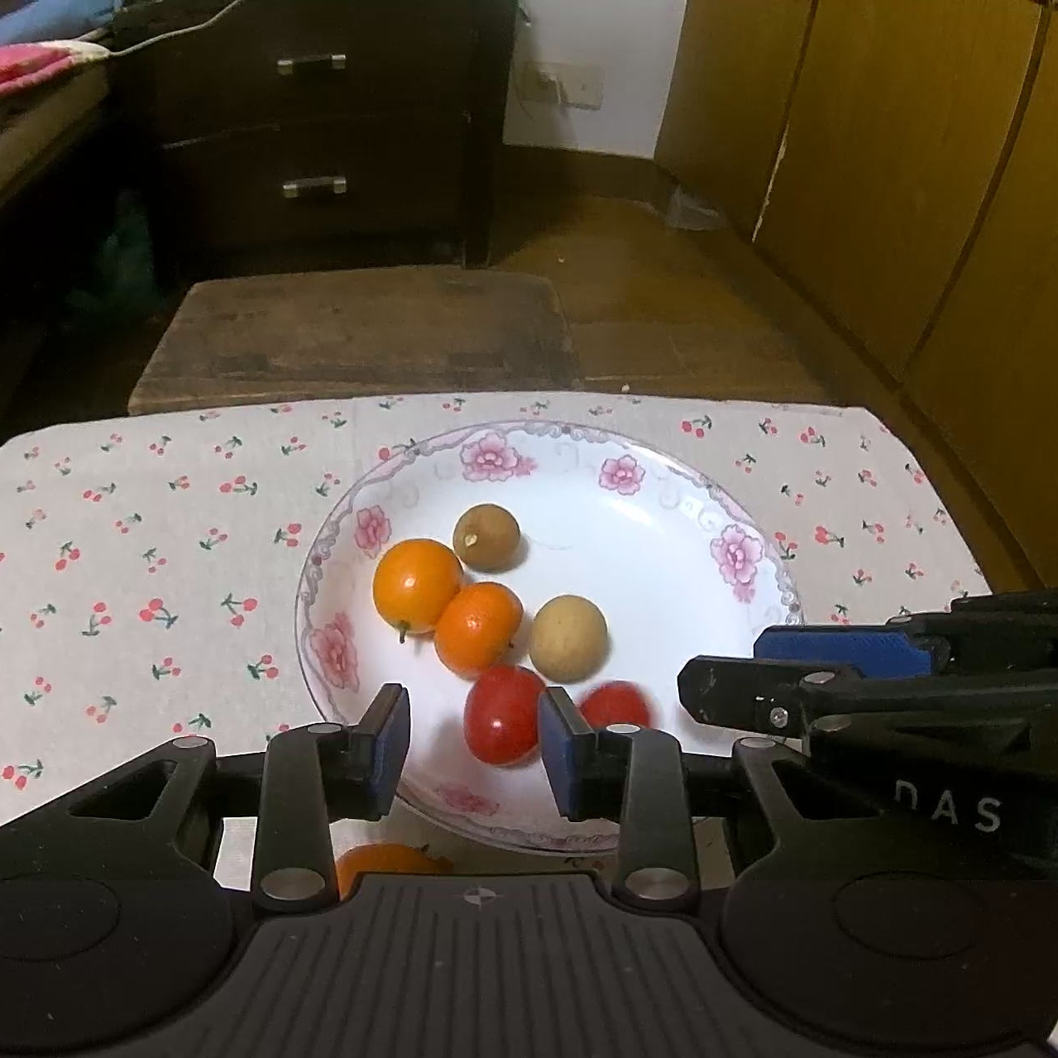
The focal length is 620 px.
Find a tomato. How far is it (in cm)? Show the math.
Position in the image: (501, 700)
Edge pixels: (495, 764), (509, 666)
Span in the image = sqrt((509 - 495)**2 + (764 - 666)**2) = 99 px
True span ~ 3.1 cm
Distance = focal length * true span / span in the image = 620 * 3.1 / 99 = 19.4 cm
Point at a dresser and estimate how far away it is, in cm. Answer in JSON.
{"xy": [308, 132], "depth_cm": 69.7}
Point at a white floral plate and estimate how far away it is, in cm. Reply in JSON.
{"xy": [625, 528], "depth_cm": 26.7}
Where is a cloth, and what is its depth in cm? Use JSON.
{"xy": [97, 606], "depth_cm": 23.3}
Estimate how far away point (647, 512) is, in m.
0.27
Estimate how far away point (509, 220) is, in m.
1.09
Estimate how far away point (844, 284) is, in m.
0.72
